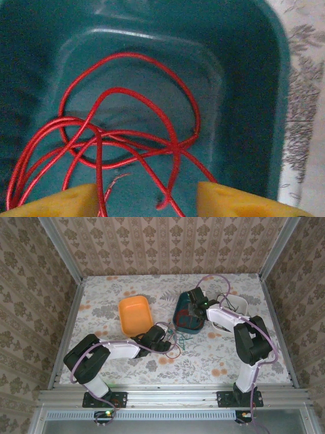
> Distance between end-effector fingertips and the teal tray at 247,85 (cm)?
9.5 cm
